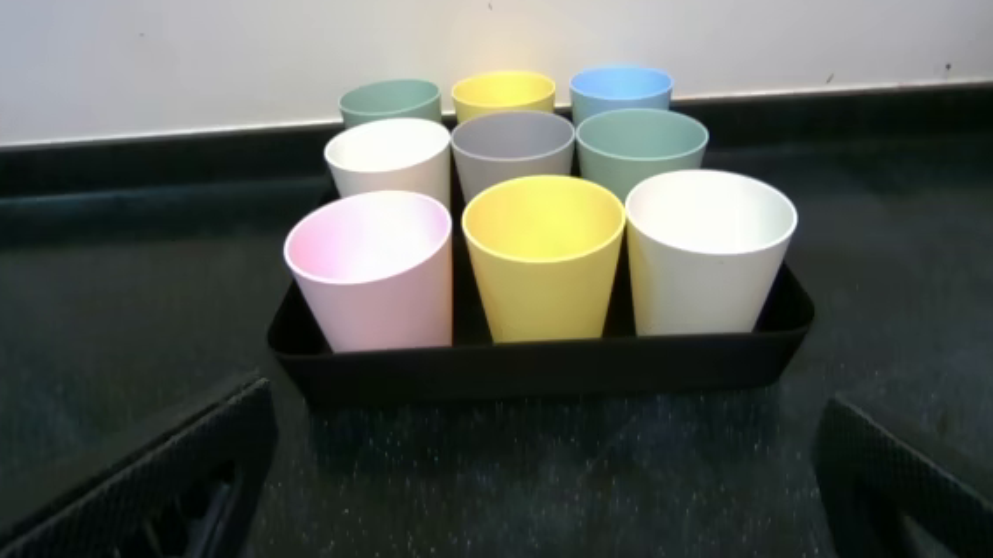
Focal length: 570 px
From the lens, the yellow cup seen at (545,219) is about 0.33 metres away.
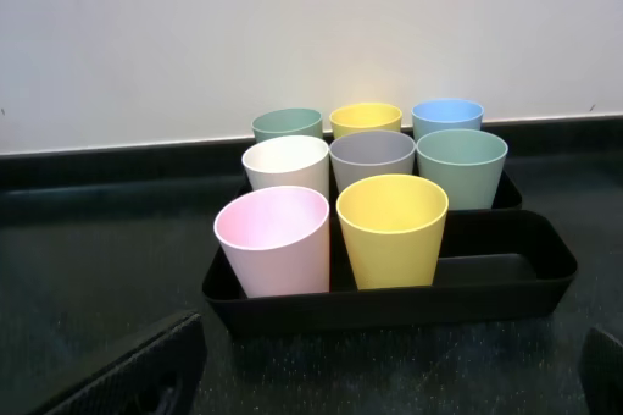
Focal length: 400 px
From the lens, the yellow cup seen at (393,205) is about 0.33 metres away.
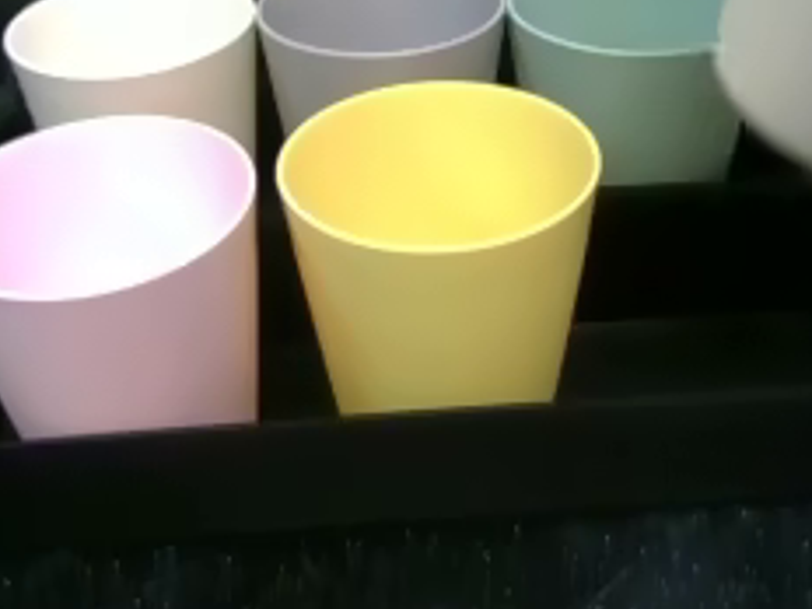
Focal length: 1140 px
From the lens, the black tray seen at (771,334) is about 0.36 metres away.
